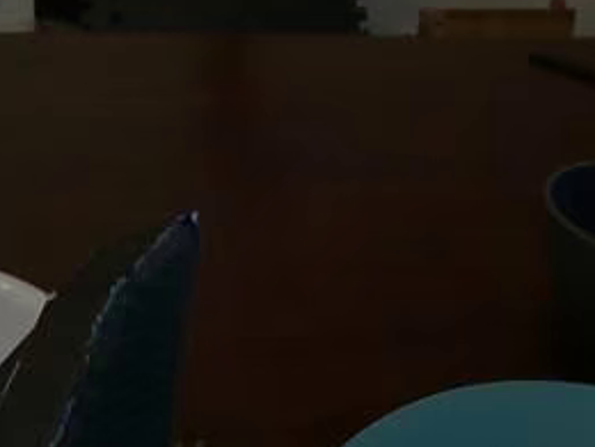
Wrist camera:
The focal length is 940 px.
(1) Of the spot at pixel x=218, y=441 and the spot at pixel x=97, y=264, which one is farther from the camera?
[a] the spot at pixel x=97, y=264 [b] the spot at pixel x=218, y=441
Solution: b
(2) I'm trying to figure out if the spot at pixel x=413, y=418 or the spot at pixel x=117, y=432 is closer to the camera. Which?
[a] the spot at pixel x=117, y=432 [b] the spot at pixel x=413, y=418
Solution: a
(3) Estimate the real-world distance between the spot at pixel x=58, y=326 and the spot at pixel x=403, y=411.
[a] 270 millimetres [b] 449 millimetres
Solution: a
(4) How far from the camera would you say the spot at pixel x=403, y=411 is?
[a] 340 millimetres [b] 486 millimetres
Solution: a
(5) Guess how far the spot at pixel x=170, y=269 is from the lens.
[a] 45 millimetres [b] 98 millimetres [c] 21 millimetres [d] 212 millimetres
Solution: b
